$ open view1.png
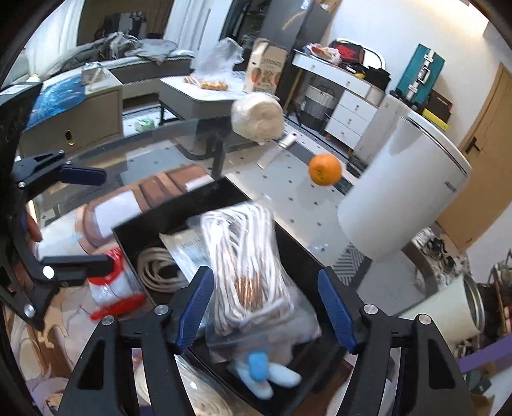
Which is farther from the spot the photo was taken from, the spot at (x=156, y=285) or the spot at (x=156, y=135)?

The spot at (x=156, y=135)

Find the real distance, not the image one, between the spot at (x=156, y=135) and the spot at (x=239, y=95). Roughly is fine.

774 mm

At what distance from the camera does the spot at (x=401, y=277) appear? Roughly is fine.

272 mm

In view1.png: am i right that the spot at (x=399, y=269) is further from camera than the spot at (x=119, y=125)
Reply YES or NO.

NO

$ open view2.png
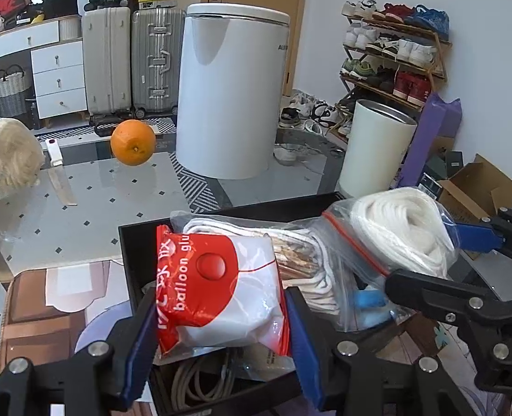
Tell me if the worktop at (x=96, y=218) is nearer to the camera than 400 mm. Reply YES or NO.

YES

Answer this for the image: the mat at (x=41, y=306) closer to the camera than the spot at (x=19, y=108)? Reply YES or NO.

YES

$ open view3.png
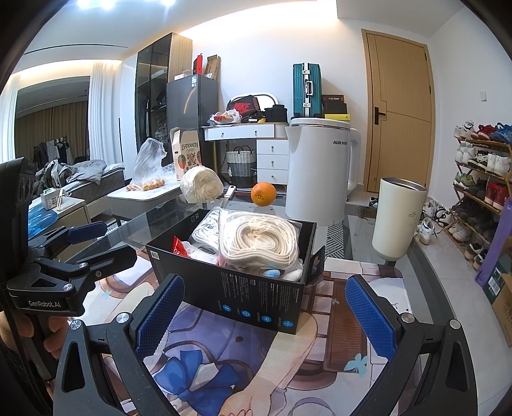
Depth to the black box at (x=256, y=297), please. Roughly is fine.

166 mm

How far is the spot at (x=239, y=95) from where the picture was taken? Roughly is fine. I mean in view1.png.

963 mm

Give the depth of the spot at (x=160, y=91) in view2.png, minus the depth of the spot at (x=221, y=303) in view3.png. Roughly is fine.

1457 mm

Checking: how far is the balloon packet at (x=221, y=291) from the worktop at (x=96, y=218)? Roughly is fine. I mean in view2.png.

230 mm

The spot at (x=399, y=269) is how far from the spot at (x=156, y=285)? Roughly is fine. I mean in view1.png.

382 mm

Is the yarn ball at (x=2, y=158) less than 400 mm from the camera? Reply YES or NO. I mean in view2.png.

YES

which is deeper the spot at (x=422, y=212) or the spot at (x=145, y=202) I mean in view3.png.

The spot at (x=422, y=212)

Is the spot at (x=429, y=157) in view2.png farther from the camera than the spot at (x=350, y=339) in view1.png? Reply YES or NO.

YES

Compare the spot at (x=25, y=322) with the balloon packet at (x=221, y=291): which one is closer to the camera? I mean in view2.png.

The balloon packet at (x=221, y=291)

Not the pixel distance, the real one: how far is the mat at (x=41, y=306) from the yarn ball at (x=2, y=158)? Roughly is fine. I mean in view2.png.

211 mm

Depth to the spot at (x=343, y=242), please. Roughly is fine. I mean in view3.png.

349 mm

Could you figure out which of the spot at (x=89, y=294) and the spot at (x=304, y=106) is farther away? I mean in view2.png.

The spot at (x=304, y=106)

